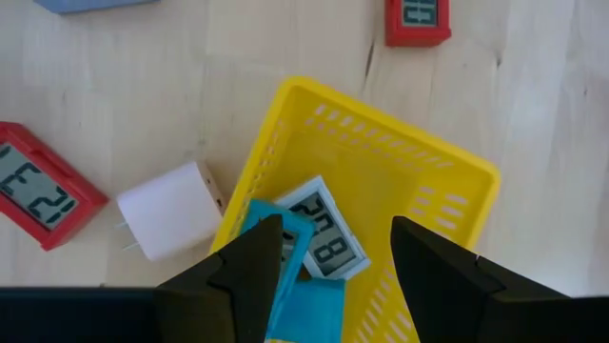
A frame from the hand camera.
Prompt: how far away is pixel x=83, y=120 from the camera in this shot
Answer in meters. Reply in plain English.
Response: The range from the camera to pixel x=83, y=120 is 0.169 m.

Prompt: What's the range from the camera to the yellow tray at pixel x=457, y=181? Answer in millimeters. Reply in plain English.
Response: Relative to the camera, the yellow tray at pixel x=457, y=181 sits at a depth of 162 mm.

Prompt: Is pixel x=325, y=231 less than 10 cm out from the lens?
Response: no

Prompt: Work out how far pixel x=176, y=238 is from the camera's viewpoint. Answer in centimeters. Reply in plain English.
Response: The depth of pixel x=176, y=238 is 15.5 cm.

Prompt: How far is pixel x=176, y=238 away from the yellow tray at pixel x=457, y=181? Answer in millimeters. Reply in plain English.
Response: From pixel x=176, y=238 to the yellow tray at pixel x=457, y=181 it is 148 mm.

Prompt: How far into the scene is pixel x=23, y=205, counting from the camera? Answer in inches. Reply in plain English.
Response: Along the camera's viewing axis, pixel x=23, y=205 is 6.2 in out.

